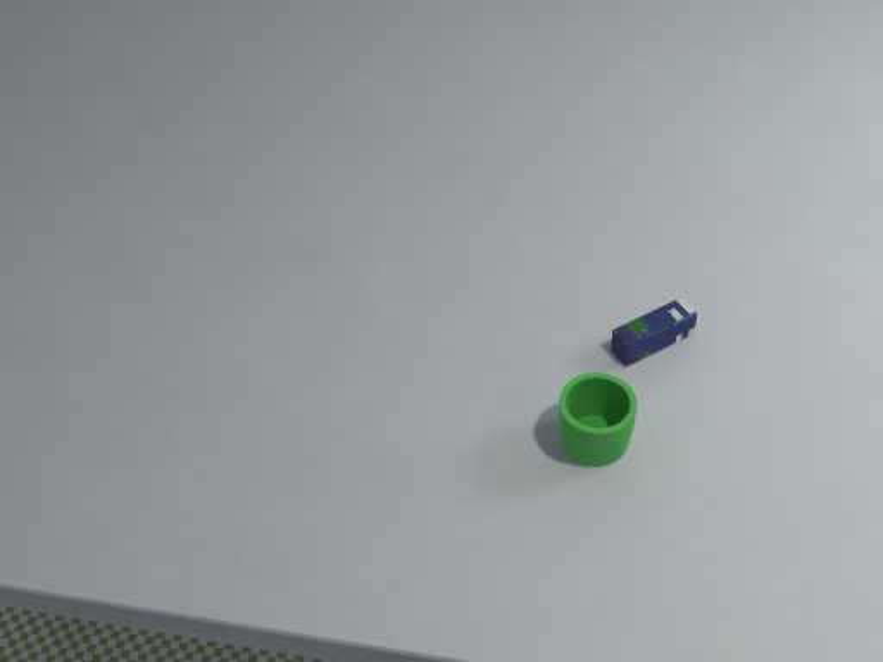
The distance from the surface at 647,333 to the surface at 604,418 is 75 millimetres.
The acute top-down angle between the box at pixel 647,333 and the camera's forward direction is 63°.
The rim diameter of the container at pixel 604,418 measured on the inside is 45 millimetres.
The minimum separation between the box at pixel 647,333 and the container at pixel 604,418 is 47 millimetres.
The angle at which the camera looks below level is 48°.
